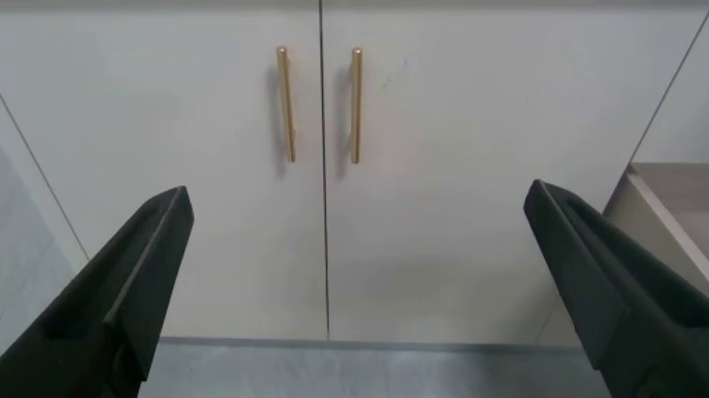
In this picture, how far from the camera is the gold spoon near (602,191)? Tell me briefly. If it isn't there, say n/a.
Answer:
n/a
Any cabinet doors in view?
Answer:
yes
